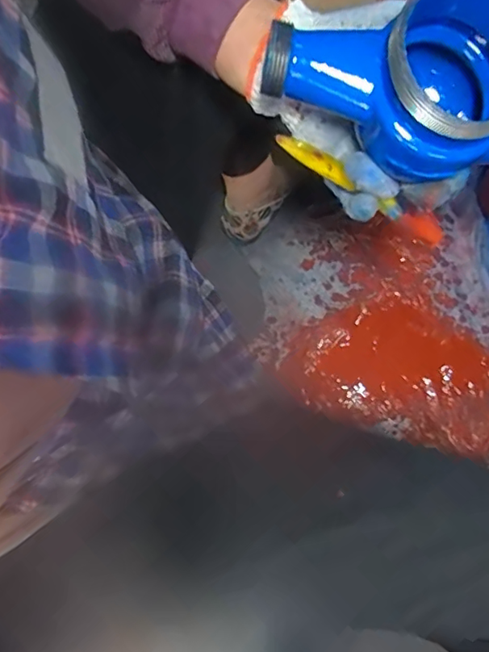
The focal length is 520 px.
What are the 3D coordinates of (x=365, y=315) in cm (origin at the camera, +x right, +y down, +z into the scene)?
(17.5, -1.4, 72.9)

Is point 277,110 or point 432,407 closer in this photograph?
point 277,110

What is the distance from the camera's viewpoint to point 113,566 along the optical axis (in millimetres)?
327

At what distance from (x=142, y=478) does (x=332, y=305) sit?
46.2 centimetres

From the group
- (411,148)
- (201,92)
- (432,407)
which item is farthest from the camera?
(432,407)

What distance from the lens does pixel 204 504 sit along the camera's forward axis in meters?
0.343

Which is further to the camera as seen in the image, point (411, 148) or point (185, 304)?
point (185, 304)

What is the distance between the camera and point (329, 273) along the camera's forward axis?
76.1cm

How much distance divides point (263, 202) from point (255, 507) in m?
0.504

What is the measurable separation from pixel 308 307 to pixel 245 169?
21.4 cm

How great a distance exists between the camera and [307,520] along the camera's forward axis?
0.322 meters

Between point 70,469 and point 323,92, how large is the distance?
274 mm

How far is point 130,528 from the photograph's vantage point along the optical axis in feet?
1.113

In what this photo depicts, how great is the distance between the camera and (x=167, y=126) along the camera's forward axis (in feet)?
1.479

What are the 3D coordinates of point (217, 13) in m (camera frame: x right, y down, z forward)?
(-0.016, -0.202, 0.351)

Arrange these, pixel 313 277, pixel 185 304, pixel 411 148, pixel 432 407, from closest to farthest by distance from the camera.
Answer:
pixel 411 148
pixel 185 304
pixel 432 407
pixel 313 277

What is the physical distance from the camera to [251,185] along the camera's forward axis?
721 millimetres

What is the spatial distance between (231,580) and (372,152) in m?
0.286

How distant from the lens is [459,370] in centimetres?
69.9

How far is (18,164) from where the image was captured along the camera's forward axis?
0.660 feet

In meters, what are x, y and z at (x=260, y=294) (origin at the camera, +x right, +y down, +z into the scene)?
(0.026, -0.045, 0.776)

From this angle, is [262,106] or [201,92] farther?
[201,92]

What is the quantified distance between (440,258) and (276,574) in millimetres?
569
